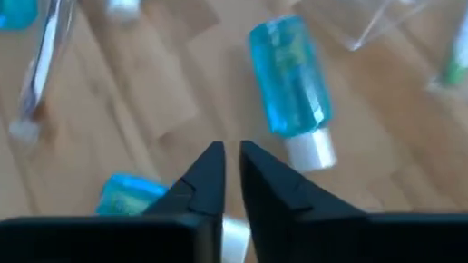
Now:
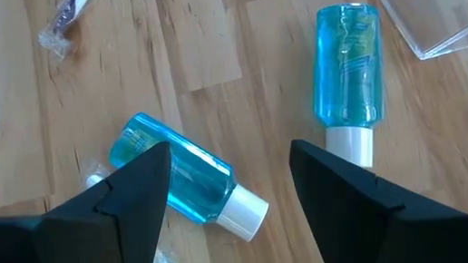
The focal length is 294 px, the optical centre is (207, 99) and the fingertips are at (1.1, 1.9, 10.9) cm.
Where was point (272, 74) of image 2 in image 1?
[225, 103]
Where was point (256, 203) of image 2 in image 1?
[240, 233]
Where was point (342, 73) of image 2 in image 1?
[284, 84]
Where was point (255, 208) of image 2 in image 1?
[241, 238]
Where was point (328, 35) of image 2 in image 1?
[262, 54]
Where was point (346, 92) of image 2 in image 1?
[293, 101]
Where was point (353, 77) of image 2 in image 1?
[295, 85]
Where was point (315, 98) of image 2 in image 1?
[268, 114]
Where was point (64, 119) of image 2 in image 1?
[50, 196]
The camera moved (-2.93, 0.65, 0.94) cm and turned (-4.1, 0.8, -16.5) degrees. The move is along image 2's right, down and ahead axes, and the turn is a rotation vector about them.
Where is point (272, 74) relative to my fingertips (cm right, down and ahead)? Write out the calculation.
Same point in image 1: (225, 103)
Lens distortion: small
Corrected for the turn = (225, 103) rotated by (4.1, -0.8, 16.5) degrees = (222, 87)
Shift in x = 222 − 272 = -50 px
Pixels from centre = 222 − 207 = 15 px
Depth = (focal length × move right − pixels from centre × move ahead) ÷ shift = (294 × (-2.93) − 15 × 0.94) ÷ (-50) = (-861.42 − 14.1) ÷ (-50) = -875.52 ÷ (-50) = 17.5 cm
Right of the camera = (x − centre x) × depth ÷ focal length = (272 − 207) × 17.5 ÷ 294 = 3.9 cm
Down from the camera = (y − centre y) × depth ÷ focal length = (74 − 99) × 17.5 ÷ 294 = -1.5 cm
From the fingertips = (right, down, depth) − fingertips = (3.9, -1.5, 17.5) − (1.1, 1.9, 10.9) = (2.8, -3.4, 6.6) cm
Would the fingertips close on that exact spot? no
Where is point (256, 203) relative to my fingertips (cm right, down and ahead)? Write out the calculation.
Same point in image 1: (240, 233)
Lens distortion: small
Corrected for the turn = (240, 233) rotated by (4.1, -0.8, 16.5) degrees = (200, 212)
Shift in x = 200 − 256 = -56 px
Pixels from centre = 200 − 207 = -7 px
Depth = (focal length × move right − pixels from centre × move ahead) ÷ shift = (294 × (-2.93) − (-7) × 0.94) ÷ (-56) = (-861.42 − (-6.58)) ÷ (-56) = -854.84 ÷ (-56) = 15.3 cm
Right of the camera = (x − centre x) × depth ÷ focal length = (256 − 207) × 15.3 ÷ 294 = 2.6 cm
Down from the camera = (y − centre y) × depth ÷ focal length = (203 − 99) × 15.3 ÷ 294 = 5.4 cm
From the fingertips = (right, down, depth) − fingertips = (2.6, 5.4, 15.3) − (1.1, 1.9, 10.9) = (1.5, 3.5, 4.4) cm
Would the fingertips close on that exact spot? no
